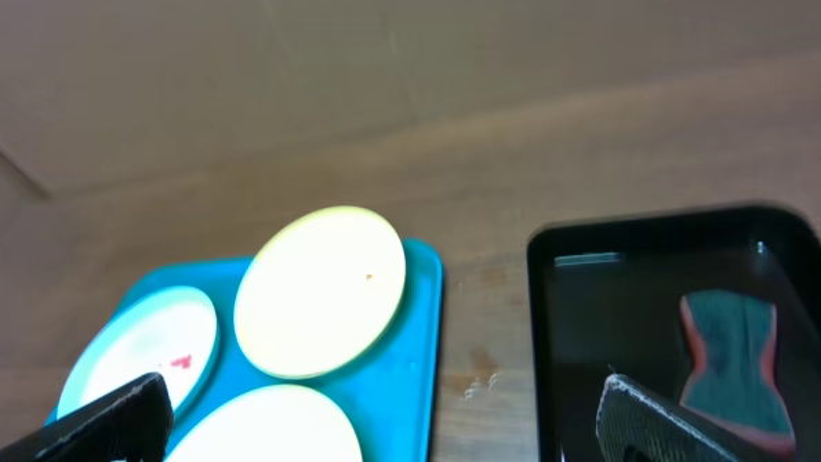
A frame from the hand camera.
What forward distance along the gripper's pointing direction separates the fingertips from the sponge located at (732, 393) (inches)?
5.1 in in the pointing direction.
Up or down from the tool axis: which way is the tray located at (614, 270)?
For pointing at the tray located at (614, 270), the required vertical shift in gripper coordinates is down.
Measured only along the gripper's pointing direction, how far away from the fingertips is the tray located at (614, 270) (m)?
It's 0.253 m.
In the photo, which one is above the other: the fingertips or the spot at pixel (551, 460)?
The fingertips appear above the spot at pixel (551, 460) in the photo.
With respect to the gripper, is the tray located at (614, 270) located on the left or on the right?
The answer is right.
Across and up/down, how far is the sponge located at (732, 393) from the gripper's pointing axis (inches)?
It's 8.1 in right and 4.8 in down in the gripper's frame.
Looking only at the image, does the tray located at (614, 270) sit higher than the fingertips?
Yes.
